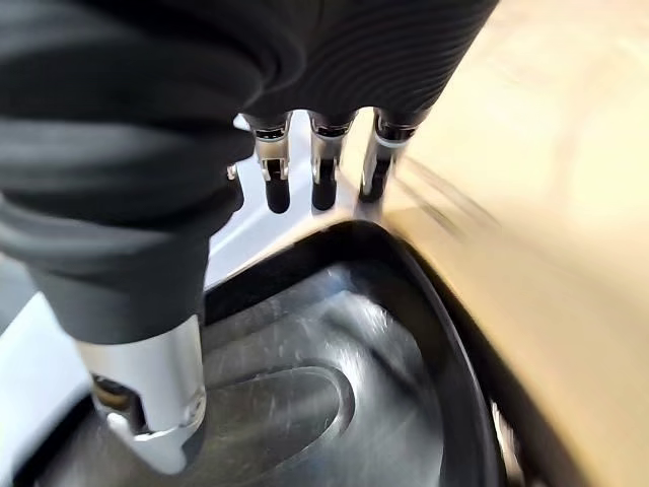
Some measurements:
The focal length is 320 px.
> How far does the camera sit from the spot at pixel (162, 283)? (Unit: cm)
6.2 cm or so.
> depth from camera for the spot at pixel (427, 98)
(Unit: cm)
Approximately 9.3 cm.
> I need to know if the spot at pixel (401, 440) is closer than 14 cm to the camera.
No
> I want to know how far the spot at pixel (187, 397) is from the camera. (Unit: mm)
About 85 mm.
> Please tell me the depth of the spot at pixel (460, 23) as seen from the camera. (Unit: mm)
Somewhere near 66 mm.
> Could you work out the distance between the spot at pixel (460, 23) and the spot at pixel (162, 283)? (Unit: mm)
Roughly 80 mm in a straight line.
